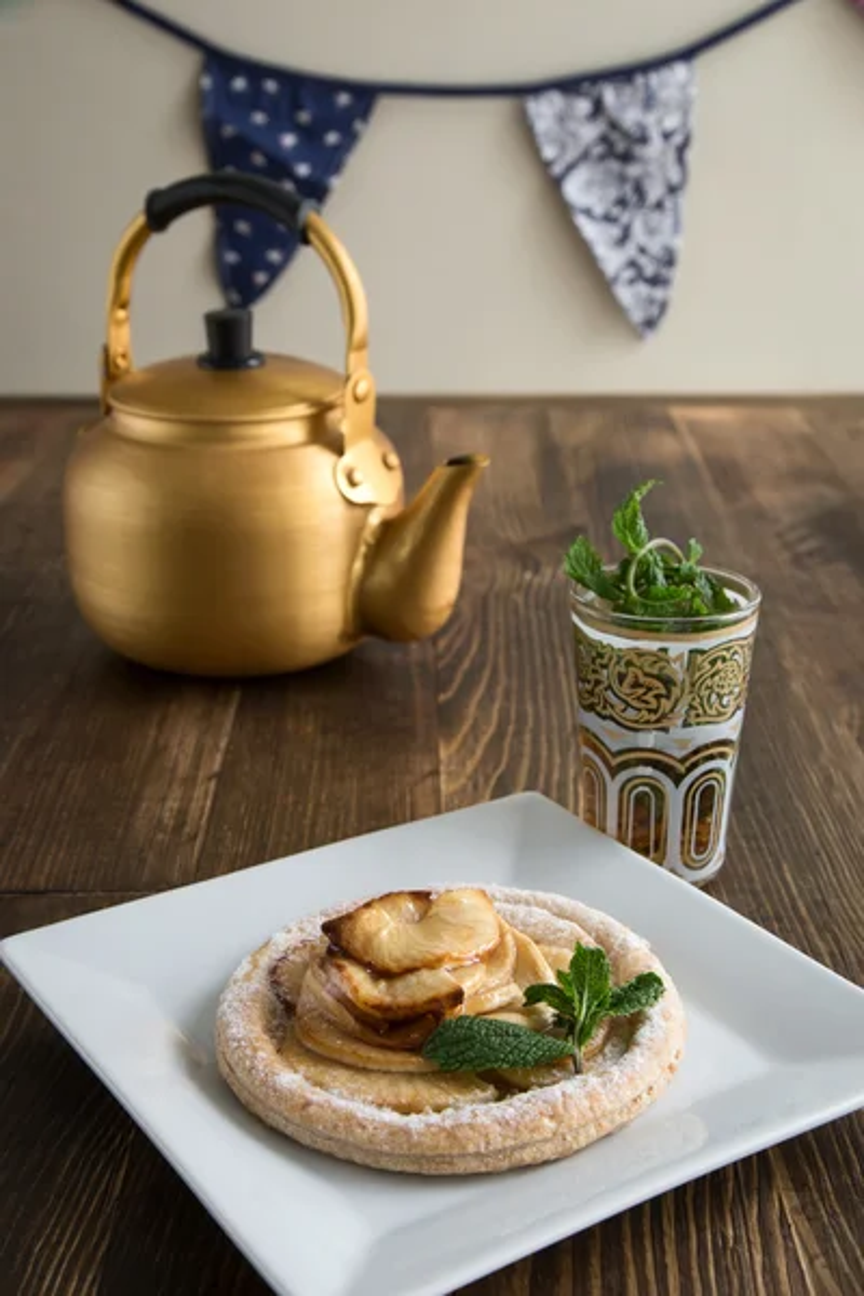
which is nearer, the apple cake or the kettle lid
apple cake
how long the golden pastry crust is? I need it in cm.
12.3
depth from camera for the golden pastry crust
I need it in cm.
65.7
